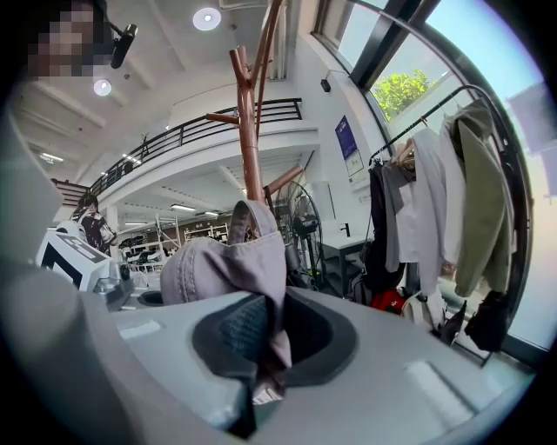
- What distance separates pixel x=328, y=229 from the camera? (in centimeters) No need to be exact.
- 183 cm
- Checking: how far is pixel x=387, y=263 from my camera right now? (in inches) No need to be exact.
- 27 in
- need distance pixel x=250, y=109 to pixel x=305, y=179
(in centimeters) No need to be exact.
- 328 cm
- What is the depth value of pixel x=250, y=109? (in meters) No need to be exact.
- 0.22 m
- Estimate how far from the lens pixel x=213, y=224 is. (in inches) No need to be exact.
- 173 in
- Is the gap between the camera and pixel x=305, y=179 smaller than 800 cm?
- yes
